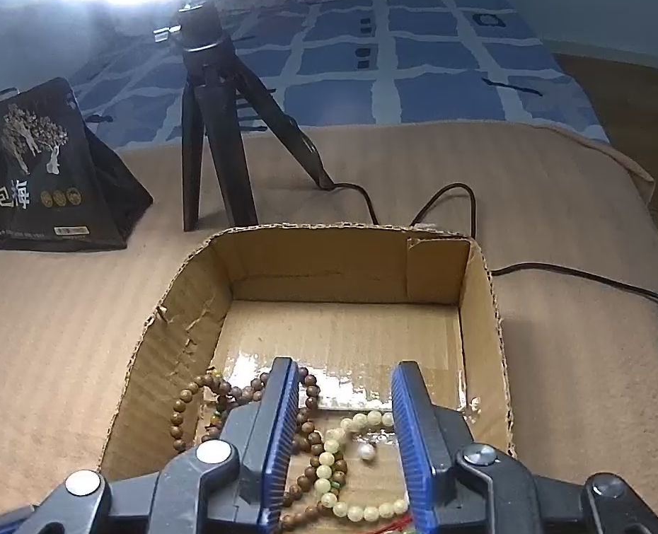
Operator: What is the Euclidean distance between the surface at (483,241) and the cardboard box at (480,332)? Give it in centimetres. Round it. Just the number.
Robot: 12
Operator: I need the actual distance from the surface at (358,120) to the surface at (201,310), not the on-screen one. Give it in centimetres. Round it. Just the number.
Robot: 30
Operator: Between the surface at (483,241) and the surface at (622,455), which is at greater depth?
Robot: surface at (483,241)
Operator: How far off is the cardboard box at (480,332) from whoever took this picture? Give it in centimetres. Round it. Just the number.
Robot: 22
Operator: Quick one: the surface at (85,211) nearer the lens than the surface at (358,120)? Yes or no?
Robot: Yes.
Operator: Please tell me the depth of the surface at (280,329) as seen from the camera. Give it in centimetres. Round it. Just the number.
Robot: 28
